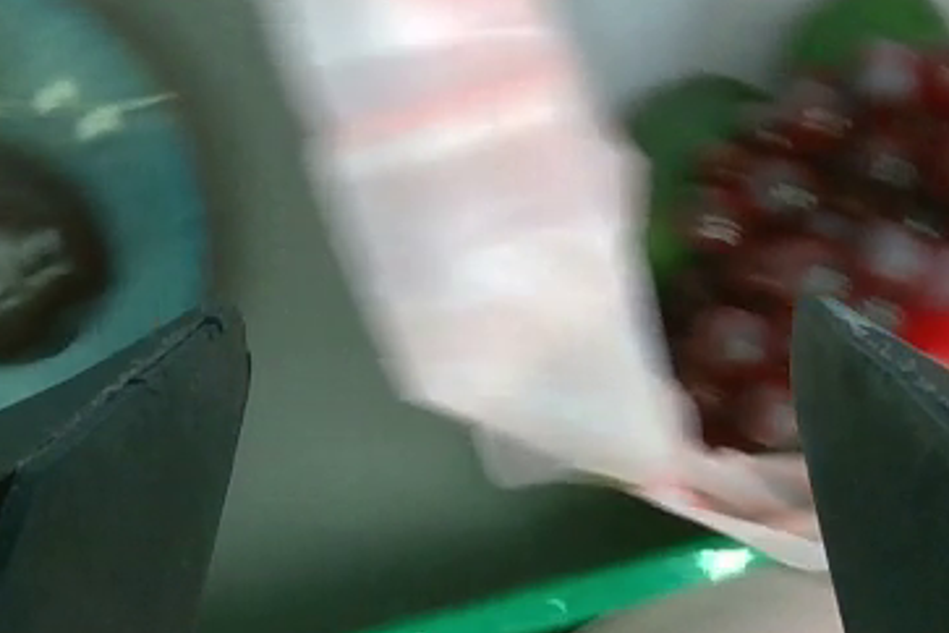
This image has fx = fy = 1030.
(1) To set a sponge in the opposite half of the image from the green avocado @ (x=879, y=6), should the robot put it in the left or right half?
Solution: left
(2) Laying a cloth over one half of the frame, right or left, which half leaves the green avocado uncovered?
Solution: left
